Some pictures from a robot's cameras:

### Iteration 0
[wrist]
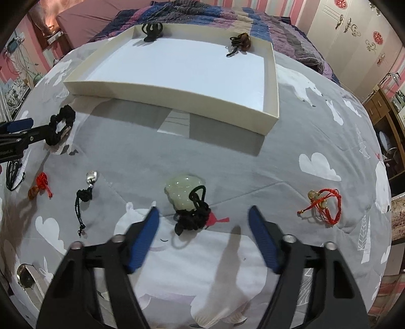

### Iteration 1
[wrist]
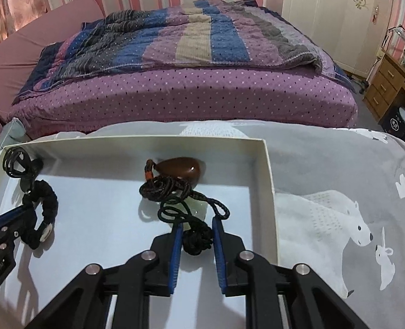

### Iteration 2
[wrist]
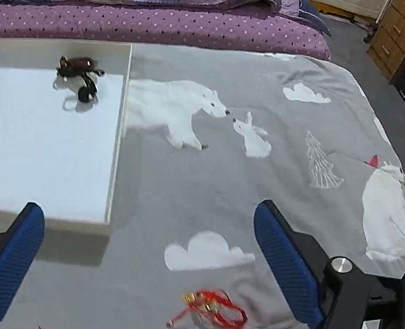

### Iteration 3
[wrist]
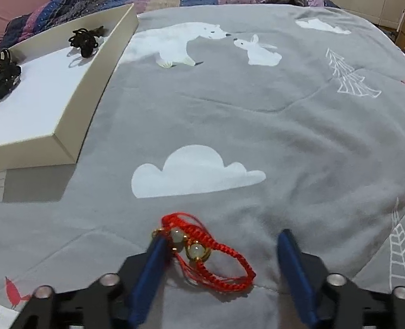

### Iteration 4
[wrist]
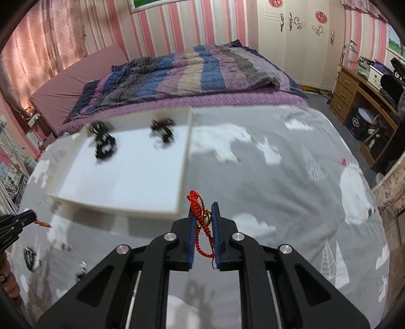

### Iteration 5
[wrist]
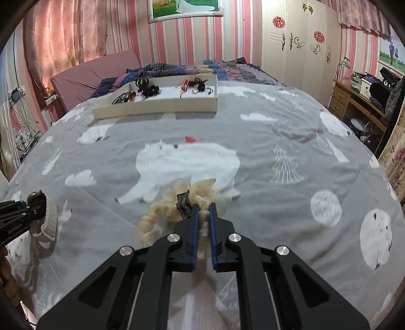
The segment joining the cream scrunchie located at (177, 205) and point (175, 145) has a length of 0.130m.
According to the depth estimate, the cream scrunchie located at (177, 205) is 0.128m from the camera.
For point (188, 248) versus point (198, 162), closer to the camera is point (188, 248).
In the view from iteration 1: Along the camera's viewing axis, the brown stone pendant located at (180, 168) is 0.146m out.
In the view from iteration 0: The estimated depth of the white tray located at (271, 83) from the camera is 0.186m.
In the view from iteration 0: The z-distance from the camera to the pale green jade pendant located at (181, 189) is 0.141m.
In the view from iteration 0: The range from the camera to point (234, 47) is 0.250m.
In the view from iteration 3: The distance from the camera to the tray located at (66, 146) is 0.148m.
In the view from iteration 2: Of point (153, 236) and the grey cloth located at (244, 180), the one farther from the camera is the grey cloth located at (244, 180).
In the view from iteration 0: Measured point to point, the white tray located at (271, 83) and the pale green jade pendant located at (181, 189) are 0.188m apart.
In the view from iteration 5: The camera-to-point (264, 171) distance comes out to 0.195m.
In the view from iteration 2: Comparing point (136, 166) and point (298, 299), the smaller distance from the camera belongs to point (298, 299).
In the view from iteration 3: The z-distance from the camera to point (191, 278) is 0.113m.
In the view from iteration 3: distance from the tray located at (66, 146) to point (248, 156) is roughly 0.125m
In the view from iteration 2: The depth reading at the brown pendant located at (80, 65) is 0.343m.
